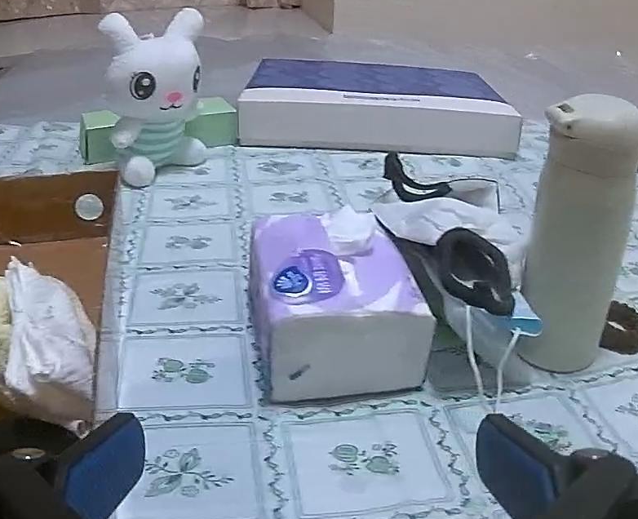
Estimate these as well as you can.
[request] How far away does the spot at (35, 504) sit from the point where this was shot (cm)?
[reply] ~7.7 centimetres.
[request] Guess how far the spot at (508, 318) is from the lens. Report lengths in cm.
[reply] ~35.4 centimetres.
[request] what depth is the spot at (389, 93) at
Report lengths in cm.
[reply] ~76.8 centimetres.
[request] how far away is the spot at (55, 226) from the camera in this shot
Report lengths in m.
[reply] ~0.501 metres.
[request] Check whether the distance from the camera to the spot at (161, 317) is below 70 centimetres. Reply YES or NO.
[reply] YES.
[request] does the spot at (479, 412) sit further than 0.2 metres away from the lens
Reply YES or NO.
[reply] YES.
